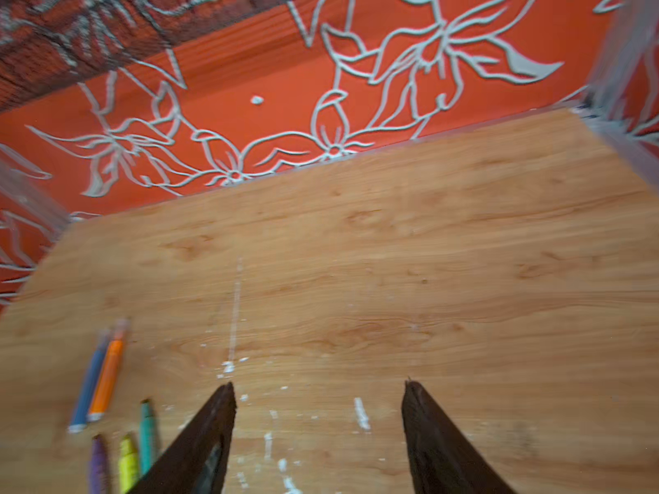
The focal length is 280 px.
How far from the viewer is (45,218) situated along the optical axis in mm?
670

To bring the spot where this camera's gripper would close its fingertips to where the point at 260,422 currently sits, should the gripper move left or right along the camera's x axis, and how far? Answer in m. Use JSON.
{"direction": "left", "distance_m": 0.071}

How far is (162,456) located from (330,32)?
1.678 feet

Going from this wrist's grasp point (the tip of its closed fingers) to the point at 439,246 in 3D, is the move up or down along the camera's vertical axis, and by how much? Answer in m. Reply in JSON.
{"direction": "up", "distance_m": 0.049}

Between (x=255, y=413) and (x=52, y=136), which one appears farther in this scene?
(x=52, y=136)

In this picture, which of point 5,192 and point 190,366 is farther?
point 5,192

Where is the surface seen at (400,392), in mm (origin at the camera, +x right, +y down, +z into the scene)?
(72, 139, 290)

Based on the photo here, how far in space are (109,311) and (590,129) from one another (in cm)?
82.2

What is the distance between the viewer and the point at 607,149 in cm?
40.0

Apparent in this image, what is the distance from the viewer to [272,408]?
312 millimetres

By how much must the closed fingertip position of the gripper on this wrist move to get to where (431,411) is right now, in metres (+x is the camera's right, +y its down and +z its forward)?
(0.033, -0.005, -0.017)

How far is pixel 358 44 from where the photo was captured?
437mm

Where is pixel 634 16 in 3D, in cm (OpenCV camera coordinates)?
(43.6, -30.9, 40.5)

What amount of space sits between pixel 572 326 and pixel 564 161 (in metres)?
0.242

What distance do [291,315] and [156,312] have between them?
0.236 m

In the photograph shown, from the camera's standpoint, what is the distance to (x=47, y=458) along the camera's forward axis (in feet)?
1.123

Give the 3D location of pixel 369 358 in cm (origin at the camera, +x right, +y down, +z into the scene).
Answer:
(4.4, 11.7, 31.7)

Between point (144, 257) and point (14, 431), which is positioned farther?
point (144, 257)

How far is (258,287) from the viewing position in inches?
16.36

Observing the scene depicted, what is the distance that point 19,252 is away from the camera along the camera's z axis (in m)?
0.621

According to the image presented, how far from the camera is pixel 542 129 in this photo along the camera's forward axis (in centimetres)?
45.5

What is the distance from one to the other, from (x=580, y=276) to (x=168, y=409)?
1.638ft

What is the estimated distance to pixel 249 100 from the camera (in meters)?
0.499

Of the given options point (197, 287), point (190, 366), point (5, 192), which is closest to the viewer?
point (190, 366)

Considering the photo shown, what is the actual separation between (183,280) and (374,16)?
19.59 inches

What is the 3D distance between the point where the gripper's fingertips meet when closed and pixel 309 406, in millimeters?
238

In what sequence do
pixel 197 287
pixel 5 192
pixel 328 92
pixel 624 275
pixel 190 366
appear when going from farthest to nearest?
pixel 5 192 > pixel 328 92 > pixel 197 287 > pixel 190 366 > pixel 624 275
